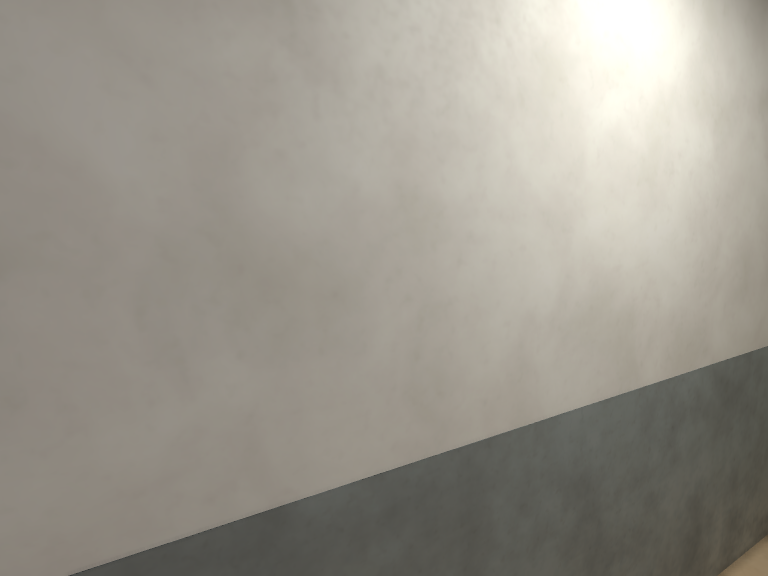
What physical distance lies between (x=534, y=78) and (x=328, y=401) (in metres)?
1.071

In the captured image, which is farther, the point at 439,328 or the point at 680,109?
the point at 680,109

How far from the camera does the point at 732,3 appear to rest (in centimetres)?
165.5

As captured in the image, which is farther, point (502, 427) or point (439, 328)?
point (502, 427)

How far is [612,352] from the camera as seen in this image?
1.489m

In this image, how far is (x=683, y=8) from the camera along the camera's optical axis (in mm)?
1500

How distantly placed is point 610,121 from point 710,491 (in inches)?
72.34

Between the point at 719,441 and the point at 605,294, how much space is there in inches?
47.67

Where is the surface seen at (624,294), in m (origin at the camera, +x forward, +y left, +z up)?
(1.491, -0.880, -0.024)

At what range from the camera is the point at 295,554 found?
0.965 meters

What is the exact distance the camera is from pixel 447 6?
102.6 centimetres

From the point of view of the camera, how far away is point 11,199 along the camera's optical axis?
2.197ft

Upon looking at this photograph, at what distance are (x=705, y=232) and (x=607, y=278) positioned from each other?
26.37 inches

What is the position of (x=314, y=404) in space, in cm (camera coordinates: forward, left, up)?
(95.6, 16.3, -27.3)

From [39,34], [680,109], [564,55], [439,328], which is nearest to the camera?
[39,34]

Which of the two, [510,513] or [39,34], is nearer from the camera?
[39,34]

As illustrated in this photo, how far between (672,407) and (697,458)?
1.253 feet

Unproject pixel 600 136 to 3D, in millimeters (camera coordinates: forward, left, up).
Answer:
(1347, -716, 501)

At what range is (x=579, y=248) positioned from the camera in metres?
1.350

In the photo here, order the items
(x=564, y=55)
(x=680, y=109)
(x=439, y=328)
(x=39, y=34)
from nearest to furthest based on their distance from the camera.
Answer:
(x=39, y=34)
(x=439, y=328)
(x=564, y=55)
(x=680, y=109)

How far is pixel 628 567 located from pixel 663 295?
3.687 ft

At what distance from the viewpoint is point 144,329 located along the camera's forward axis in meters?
0.777

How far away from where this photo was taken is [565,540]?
1.456 metres
